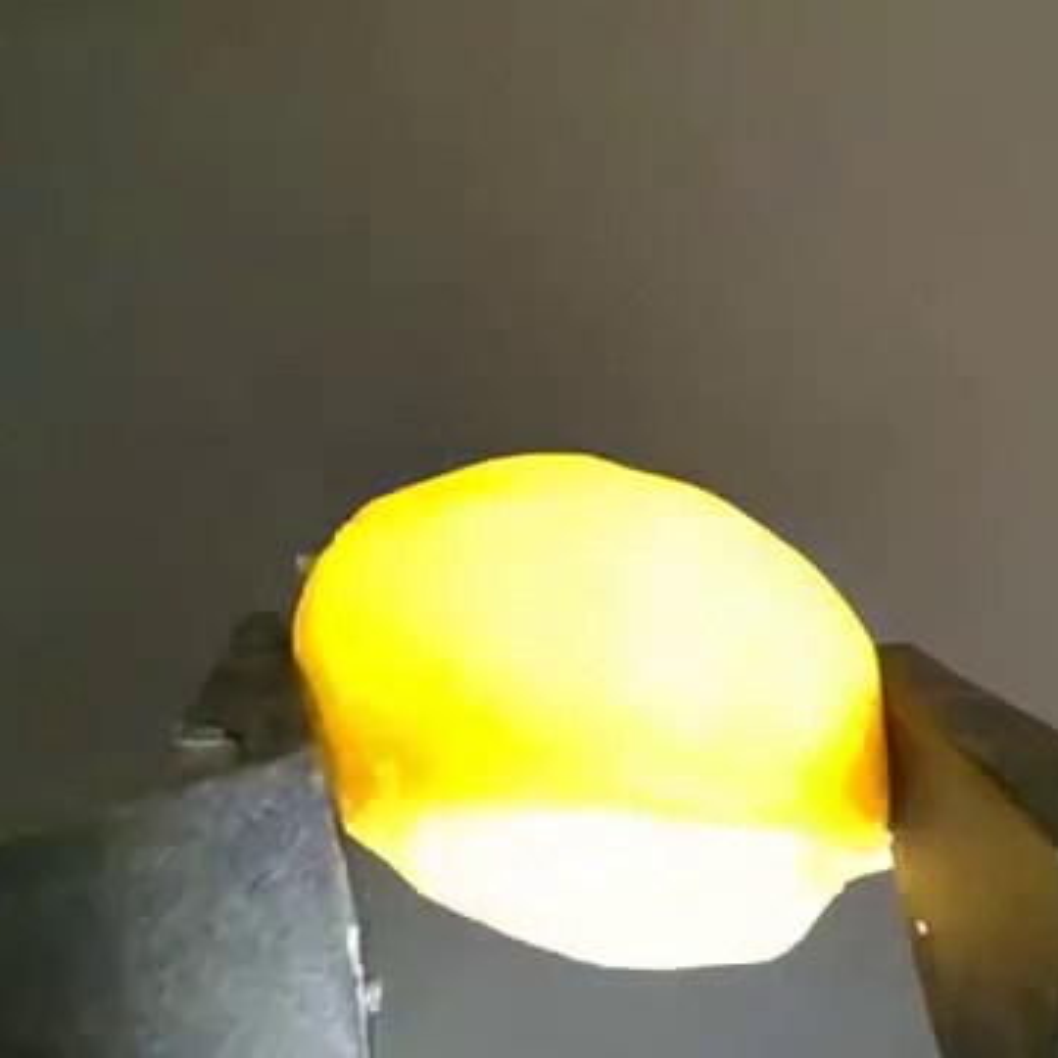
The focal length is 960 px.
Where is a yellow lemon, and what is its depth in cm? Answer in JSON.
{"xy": [589, 665], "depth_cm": 8.4}
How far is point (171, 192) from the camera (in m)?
0.15
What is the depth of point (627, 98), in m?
0.15
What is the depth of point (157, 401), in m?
0.16
